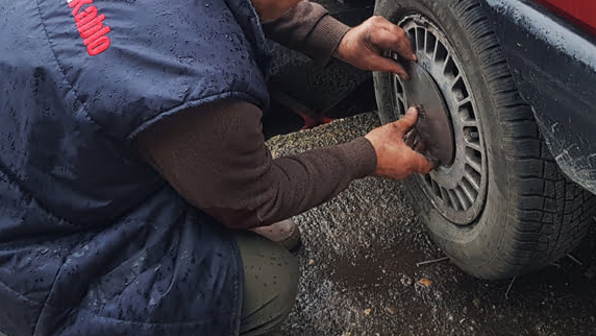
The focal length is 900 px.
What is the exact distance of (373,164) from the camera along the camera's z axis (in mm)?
1866

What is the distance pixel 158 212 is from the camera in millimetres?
1772

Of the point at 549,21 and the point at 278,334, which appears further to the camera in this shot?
the point at 278,334

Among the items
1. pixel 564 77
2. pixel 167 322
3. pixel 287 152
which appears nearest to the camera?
pixel 564 77

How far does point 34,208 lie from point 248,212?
15.1 inches

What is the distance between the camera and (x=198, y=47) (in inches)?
60.4

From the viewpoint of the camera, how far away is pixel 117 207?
5.75 feet

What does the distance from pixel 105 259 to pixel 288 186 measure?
37 cm

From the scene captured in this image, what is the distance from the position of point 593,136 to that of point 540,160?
0.81 feet

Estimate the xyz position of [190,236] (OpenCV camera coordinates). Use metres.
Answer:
(-0.20, 0.13, 1.80)

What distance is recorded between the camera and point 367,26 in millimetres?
2041

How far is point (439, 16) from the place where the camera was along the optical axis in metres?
1.77

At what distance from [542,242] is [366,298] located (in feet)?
1.64

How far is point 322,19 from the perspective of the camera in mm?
2117

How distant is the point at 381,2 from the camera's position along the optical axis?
6.61 ft

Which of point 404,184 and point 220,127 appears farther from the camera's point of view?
point 404,184

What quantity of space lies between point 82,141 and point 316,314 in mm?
757

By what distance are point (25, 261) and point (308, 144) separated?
41.3 inches

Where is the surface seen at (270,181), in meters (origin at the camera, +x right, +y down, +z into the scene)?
(-0.05, 0.02, 1.71)

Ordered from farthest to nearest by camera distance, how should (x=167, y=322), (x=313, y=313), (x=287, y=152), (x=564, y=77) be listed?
(x=287, y=152)
(x=313, y=313)
(x=167, y=322)
(x=564, y=77)

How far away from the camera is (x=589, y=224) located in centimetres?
182

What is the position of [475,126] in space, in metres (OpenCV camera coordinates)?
(0.36, -0.08, 1.81)
